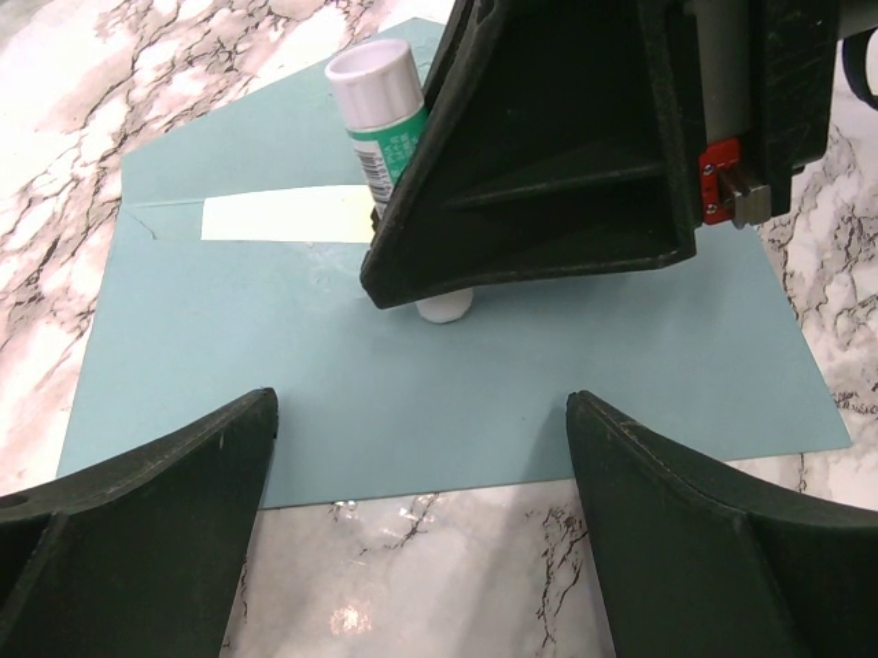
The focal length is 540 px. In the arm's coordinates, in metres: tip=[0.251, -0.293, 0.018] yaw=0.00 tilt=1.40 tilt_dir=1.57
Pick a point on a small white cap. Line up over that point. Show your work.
Small white cap: at (373, 76)
Where the gripper would land: (420, 411)
Error right in the picture ≈ -0.007 m
Error up in the picture ≈ 0.044 m
Picture right, in the arm's axes = (cos(yaw), sin(yaw)) = (cos(0.00), sin(0.00)) = (1.000, 0.000)
Picture up, in the arm's axes = (-sin(yaw), cos(yaw)) = (0.000, 1.000)
Move = error right × picture right + error up × picture up = -0.007 × (1.000, 0.000) + 0.044 × (0.000, 1.000) = (-0.007, 0.044) m
Goal = tip + move = (0.251, -0.293) + (-0.007, 0.044) = (0.244, -0.249) m
Length of the move = √((-0.007)² + 0.044²) = 0.045 m
Already lined up (within 0.02 m)? 0.045 ≥ 0.02, so no
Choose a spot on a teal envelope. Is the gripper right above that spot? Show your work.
Teal envelope: at (401, 405)
Where the gripper would land: (420, 411)
Error right in the picture ≈ -0.006 m
Error up in the picture ≈ 0.001 m
Picture right, in the arm's axes = (cos(yaw), sin(yaw)) = (cos(0.00), sin(0.00)) = (1.000, 0.000)
Picture up, in the arm's axes = (-sin(yaw), cos(yaw)) = (0.000, 1.000)
Move = error right × picture right + error up × picture up = -0.006 × (1.000, 0.000) + 0.001 × (0.000, 1.000) = (-0.006, 0.001) m
Goal = tip + move = (0.251, -0.293) + (-0.006, 0.001) = (0.245, -0.292) m
Length of the move = √((-0.006)² + 0.001²) = 0.006 m
Lined up (within 0.02 m)? 0.006 < 0.02, so yes
